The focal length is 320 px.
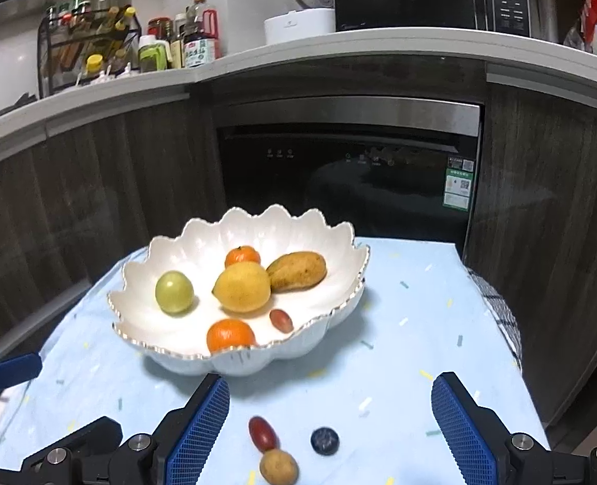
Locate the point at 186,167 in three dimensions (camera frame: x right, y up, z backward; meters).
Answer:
(-0.281, 0.192, -0.751)

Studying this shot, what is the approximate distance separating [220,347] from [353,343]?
0.127 meters

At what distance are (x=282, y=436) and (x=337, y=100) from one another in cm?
51.8

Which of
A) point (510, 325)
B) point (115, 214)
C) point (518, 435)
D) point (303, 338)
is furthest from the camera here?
point (115, 214)

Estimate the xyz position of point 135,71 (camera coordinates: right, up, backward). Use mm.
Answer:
(-509, 545, -791)

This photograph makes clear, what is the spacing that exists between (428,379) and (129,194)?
676 millimetres

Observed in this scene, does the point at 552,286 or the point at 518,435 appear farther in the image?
the point at 552,286

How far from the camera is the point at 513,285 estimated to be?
1.494 ft

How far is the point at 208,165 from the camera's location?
0.796 m

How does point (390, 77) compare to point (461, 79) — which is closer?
point (461, 79)

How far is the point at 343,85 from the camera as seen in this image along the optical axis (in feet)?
1.685

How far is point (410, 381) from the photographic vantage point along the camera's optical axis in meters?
0.243

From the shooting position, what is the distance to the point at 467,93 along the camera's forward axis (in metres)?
0.395

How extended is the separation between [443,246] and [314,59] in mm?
400

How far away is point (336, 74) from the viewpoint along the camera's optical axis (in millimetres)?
511

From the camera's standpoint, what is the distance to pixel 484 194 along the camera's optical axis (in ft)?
1.439

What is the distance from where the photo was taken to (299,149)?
62.6 cm

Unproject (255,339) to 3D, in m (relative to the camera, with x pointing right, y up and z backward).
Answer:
(-0.040, -0.087, -0.279)

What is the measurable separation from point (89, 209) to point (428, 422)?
68.8 cm

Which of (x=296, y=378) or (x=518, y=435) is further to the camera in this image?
(x=296, y=378)

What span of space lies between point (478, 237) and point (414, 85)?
0.890 feet

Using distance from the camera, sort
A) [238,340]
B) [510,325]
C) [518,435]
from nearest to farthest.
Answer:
[518,435]
[238,340]
[510,325]

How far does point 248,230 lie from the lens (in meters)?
0.452
